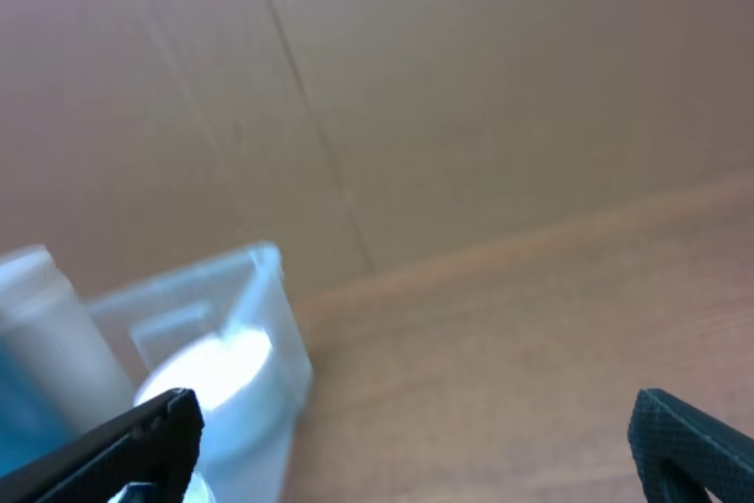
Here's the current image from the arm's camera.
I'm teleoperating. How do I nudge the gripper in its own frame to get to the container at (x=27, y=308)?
304 mm left, then 118 mm down, then 230 mm forward

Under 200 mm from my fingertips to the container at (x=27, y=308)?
no

